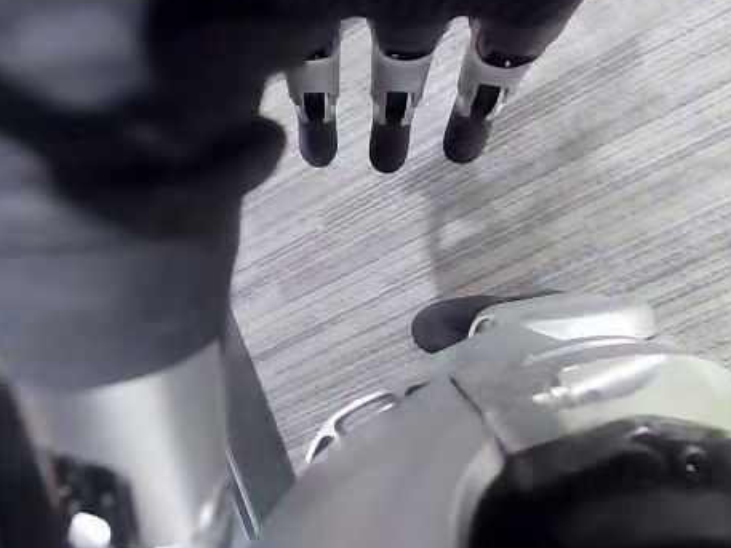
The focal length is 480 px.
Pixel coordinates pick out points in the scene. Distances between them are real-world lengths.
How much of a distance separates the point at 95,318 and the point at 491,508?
0.300 ft

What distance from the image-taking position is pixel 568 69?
600mm

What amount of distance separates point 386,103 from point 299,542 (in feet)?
0.57

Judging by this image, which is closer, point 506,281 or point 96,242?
point 96,242

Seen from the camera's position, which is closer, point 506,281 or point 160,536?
point 160,536

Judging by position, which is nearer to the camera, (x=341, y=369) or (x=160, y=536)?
(x=160, y=536)

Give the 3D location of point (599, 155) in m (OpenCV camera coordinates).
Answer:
(0.269, -0.139, 0.586)

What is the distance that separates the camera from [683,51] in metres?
0.58

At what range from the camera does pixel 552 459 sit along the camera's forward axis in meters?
0.12

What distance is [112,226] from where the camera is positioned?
0.05 meters

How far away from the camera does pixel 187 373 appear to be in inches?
2.69

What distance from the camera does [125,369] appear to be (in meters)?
0.06

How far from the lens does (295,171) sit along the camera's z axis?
65.5 centimetres

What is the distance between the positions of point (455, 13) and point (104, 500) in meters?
0.10

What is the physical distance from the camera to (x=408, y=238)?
0.62m

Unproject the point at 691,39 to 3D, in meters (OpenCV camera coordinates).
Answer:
(0.370, -0.269, 0.577)

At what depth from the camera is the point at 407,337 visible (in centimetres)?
60.8

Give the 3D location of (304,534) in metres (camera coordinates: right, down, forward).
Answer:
(-0.012, 0.051, 0.096)

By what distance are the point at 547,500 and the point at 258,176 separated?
0.09 metres

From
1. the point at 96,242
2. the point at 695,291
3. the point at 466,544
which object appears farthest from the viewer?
the point at 695,291

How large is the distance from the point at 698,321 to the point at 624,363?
468mm

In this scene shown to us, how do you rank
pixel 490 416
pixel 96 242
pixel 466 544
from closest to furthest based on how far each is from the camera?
pixel 96 242
pixel 466 544
pixel 490 416

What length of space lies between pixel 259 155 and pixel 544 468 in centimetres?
9.8
